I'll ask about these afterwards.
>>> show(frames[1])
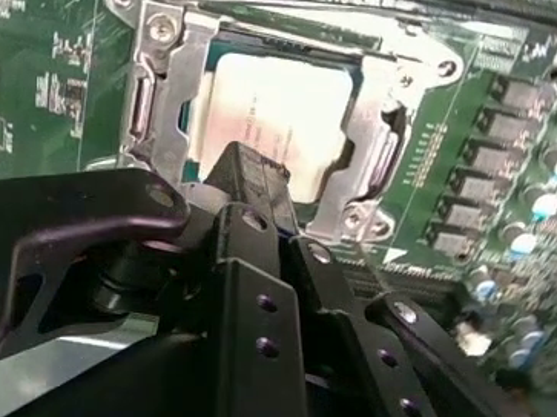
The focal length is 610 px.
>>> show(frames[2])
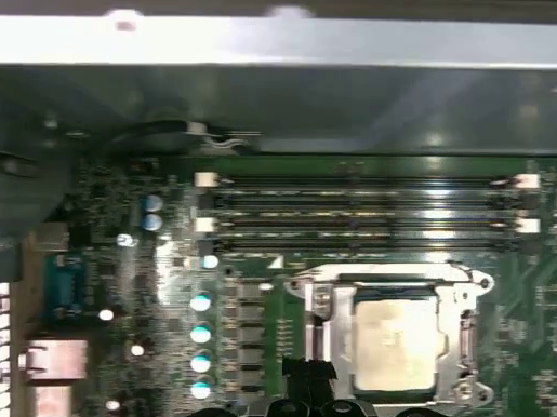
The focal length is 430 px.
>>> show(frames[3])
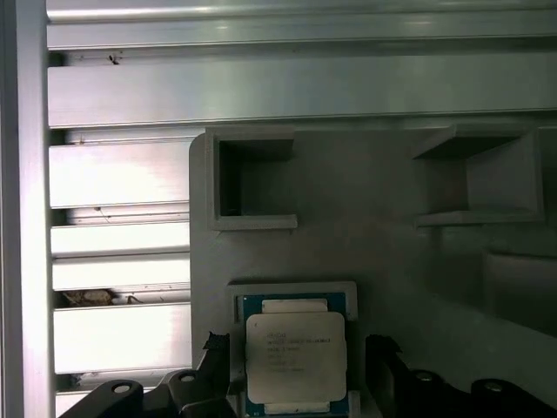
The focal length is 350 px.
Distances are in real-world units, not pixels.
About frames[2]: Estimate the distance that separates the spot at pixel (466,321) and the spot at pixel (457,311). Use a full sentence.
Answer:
Going straight from the spot at pixel (466,321) to the spot at pixel (457,311) covers 0.7cm.
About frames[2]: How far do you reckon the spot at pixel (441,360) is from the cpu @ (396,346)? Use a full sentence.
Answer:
From the spot at pixel (441,360) to the cpu @ (396,346) it is 2.4cm.
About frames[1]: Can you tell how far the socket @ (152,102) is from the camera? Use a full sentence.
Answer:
The distance from the camera to the socket @ (152,102) is 17.5cm.
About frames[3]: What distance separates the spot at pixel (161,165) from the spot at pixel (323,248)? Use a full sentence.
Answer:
Between the spot at pixel (161,165) and the spot at pixel (323,248), the distance is 8.9cm.
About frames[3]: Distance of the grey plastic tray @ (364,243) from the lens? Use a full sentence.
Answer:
The grey plastic tray @ (364,243) sits 16.5cm from the camera.
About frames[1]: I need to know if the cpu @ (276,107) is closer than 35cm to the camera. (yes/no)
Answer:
yes
